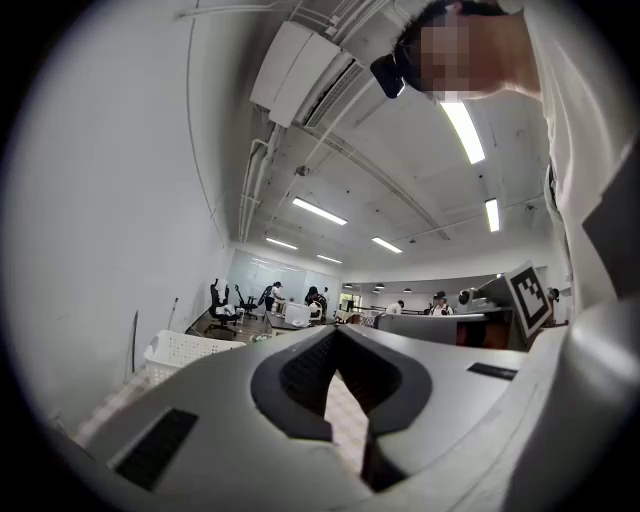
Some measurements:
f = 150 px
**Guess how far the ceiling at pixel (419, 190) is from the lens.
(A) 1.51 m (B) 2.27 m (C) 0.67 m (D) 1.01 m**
(B)

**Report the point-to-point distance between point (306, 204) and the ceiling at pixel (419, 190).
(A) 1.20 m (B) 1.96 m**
(B)

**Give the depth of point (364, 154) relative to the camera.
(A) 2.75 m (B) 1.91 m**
(B)

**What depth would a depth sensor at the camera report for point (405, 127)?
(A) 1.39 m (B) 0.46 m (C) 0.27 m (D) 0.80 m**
(A)

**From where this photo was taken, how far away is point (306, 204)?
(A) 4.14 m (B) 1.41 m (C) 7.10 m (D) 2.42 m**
(D)

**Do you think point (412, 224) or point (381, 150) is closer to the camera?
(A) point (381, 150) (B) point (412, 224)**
(A)

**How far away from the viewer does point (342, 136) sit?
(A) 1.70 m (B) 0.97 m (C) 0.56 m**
(A)

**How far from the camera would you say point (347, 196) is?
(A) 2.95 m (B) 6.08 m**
(A)

